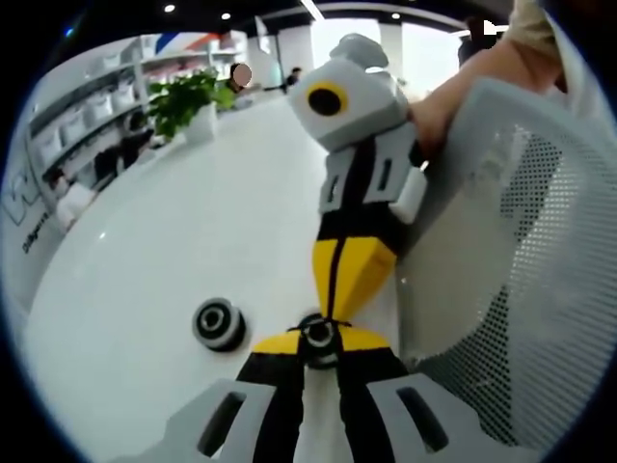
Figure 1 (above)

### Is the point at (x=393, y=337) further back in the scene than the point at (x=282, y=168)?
no

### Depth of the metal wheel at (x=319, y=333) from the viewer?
12.4 cm

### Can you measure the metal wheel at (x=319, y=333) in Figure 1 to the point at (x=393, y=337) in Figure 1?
5.8 cm

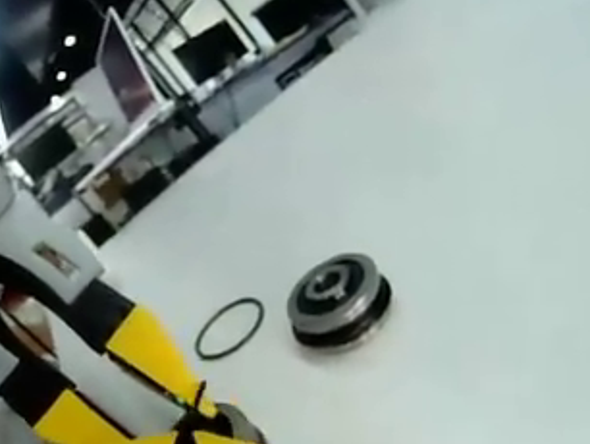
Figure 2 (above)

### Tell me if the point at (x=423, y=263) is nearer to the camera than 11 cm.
no

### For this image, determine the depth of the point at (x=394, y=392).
12.8 cm

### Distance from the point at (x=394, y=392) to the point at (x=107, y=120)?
454.0 cm

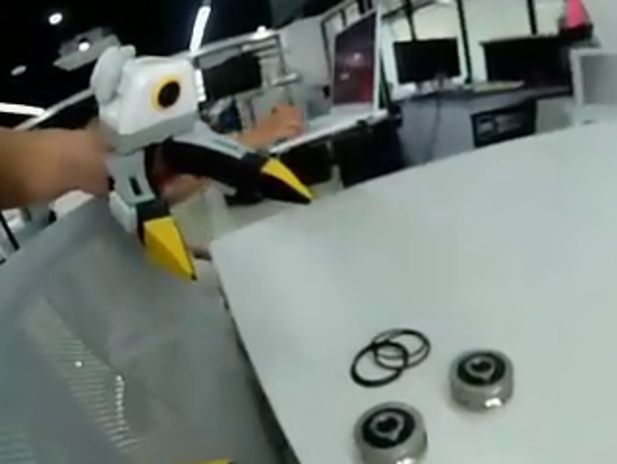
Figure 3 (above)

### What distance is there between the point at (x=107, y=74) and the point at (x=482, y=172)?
60.1 cm

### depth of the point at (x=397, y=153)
239.8 cm

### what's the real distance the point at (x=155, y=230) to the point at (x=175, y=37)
498.6 cm

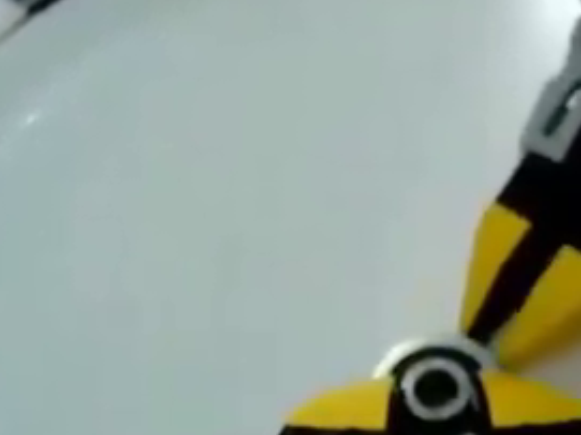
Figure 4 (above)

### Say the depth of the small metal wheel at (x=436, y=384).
12.2 cm

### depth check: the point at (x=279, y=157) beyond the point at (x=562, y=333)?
yes

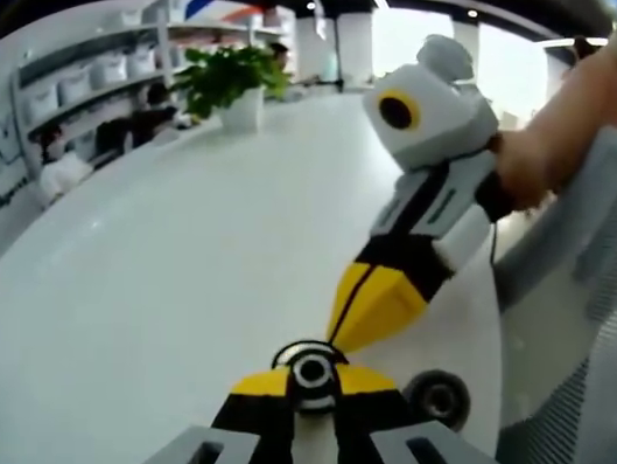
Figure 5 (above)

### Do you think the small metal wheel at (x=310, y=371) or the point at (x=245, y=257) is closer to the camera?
the small metal wheel at (x=310, y=371)

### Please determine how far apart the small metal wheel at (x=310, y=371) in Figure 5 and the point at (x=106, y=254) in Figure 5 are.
30.9 cm

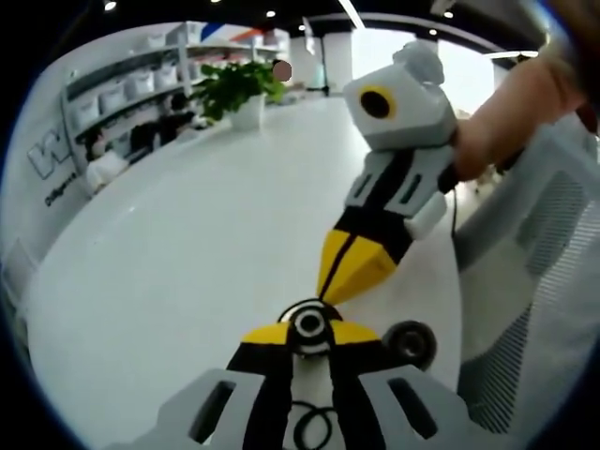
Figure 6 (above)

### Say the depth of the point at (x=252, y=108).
60.8 cm

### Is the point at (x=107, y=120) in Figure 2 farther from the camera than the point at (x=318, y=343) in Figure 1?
yes

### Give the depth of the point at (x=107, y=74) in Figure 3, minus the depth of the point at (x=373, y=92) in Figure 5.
14.9 cm

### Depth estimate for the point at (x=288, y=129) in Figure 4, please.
26.3 cm

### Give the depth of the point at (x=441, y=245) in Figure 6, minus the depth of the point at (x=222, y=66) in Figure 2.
-232.7 cm

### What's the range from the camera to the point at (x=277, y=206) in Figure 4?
22.0 cm

